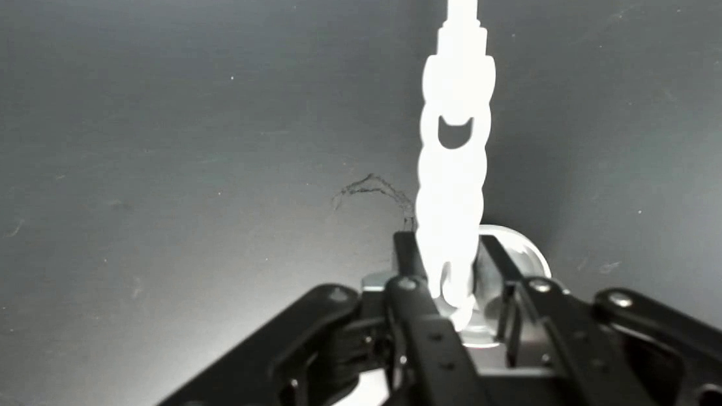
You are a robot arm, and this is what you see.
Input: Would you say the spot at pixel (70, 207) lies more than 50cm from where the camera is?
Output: No
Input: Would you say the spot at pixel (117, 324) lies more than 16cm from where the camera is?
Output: Yes
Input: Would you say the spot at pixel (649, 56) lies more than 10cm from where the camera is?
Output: Yes
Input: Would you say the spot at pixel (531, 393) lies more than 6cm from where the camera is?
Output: Yes
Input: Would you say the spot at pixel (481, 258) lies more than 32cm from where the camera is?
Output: No
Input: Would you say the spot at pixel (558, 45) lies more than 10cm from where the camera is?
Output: Yes
